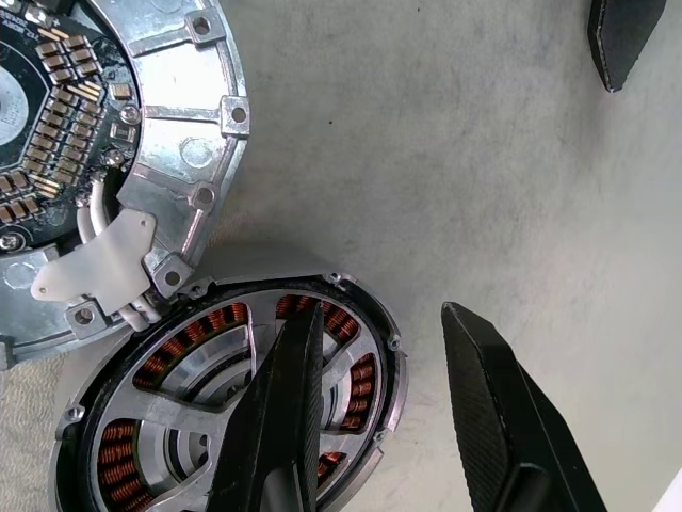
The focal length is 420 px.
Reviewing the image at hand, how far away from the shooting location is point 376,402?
136 mm

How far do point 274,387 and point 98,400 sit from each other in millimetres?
45

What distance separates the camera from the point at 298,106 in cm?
12.1

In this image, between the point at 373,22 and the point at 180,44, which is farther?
the point at 373,22

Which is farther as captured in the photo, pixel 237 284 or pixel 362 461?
pixel 362 461

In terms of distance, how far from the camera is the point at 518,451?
6.1 cm

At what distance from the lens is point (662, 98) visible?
0.765ft

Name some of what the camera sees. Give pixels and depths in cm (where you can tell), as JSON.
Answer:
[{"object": "housing", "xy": [229, 410]}, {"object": "rotor", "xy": [214, 373], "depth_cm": 10.4}]

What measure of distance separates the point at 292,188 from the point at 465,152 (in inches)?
2.93

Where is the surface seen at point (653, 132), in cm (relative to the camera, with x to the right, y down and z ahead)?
(18.2, -6.9, 23.9)

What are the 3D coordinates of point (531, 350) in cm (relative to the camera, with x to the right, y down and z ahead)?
(10.8, 5.4, 23.2)

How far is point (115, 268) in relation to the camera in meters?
0.079

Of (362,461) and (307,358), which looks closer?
(307,358)

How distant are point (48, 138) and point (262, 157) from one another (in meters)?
0.053

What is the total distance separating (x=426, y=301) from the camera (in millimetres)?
174

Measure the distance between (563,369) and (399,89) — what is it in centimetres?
21.5

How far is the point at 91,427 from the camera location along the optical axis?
89 mm

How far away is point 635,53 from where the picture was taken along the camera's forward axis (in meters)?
0.202
